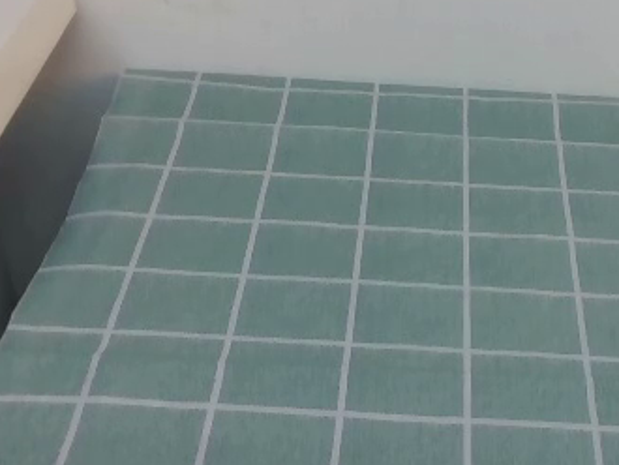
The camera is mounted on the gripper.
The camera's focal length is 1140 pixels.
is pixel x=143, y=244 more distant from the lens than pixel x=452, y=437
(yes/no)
yes
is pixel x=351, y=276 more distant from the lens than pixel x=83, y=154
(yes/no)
no
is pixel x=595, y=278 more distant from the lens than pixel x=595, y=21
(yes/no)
no
